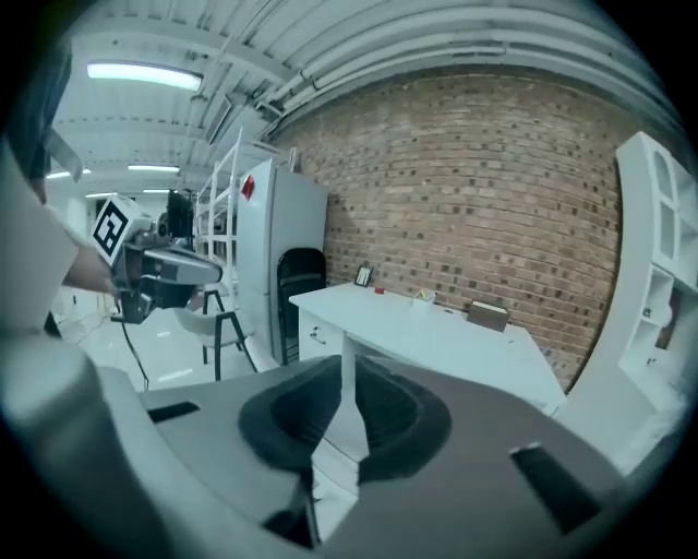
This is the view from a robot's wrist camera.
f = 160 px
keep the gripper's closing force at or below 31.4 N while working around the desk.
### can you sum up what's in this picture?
it's a fisheye view of a bright indoor room with a white desk against a wall, a tall fridge-like cabinet, some chairs, and a gripper device with a square marker off to the left.

### how far away is pixel 252,185 from the camera in this shot
I need it in cm. Roughly is fine.
91 cm

### Where along the depth axis is the desk near 436,329, counting from the camera? I need it in cm. Roughly is fine.
65 cm

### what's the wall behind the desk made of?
brick

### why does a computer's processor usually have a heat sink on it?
it draws heat away from the processor so it doesn't overheat.

### What's the range from the camera to pixel 327,230? I need it in cm. Roughly is fine.
138 cm

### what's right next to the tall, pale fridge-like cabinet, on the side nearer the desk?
a black chair

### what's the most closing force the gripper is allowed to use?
the closing force can go up to 31.4 N.

